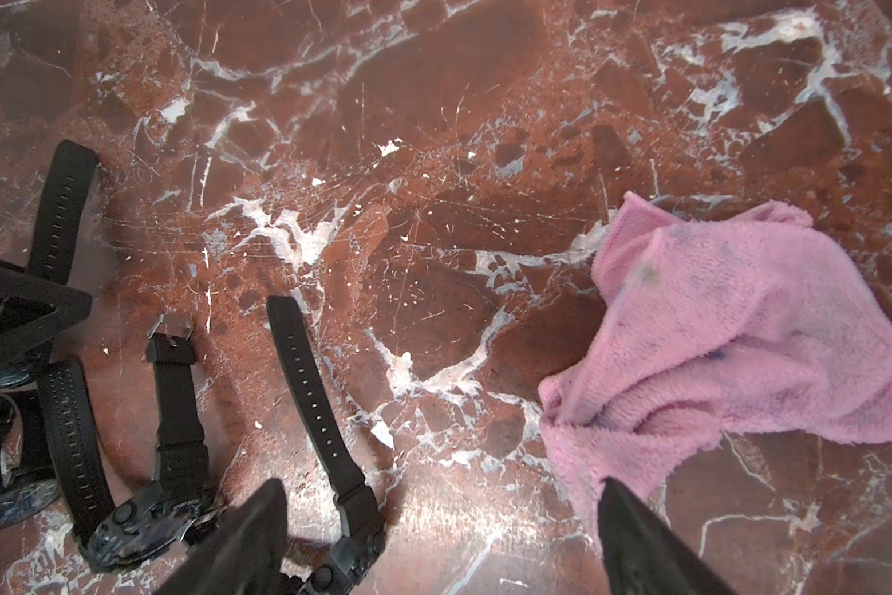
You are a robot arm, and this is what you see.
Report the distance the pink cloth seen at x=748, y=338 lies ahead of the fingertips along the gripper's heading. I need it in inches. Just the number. 3.6
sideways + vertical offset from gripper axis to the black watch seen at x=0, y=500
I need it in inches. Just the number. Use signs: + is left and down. [9.9, 4.6]
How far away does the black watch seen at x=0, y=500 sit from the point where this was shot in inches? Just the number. 8.7
